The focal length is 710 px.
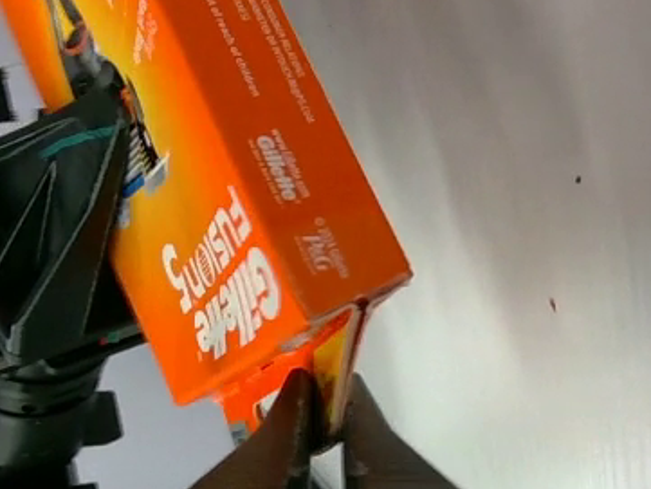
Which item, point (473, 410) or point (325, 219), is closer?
point (325, 219)

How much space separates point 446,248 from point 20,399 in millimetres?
168

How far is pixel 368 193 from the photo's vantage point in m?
0.13

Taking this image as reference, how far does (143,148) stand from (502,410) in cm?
13.4

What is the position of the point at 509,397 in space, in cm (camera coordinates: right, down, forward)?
(5.7, 4.7, 21.3)

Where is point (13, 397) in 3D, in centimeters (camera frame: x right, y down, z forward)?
(-11.7, 5.8, 26.2)

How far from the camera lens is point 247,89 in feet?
0.43

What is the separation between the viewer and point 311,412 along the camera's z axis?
0.12 meters

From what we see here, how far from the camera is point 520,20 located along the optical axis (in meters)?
0.16

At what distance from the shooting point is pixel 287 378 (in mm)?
146

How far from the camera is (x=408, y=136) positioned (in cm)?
22.6

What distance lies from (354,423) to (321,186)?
0.139 ft

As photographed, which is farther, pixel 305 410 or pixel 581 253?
pixel 581 253

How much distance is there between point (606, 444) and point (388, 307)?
120mm

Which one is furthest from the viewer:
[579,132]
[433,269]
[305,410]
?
[433,269]

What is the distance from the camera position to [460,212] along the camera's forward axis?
209 mm

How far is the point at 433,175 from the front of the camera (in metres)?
0.22

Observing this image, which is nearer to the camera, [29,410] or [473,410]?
[473,410]

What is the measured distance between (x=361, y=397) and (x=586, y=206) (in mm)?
71

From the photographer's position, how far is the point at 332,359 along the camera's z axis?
0.13 metres

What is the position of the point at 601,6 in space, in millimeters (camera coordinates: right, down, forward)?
(54, -46, 138)

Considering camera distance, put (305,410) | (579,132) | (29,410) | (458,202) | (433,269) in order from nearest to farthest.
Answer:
1. (305,410)
2. (579,132)
3. (458,202)
4. (433,269)
5. (29,410)

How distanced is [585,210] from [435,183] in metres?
0.07
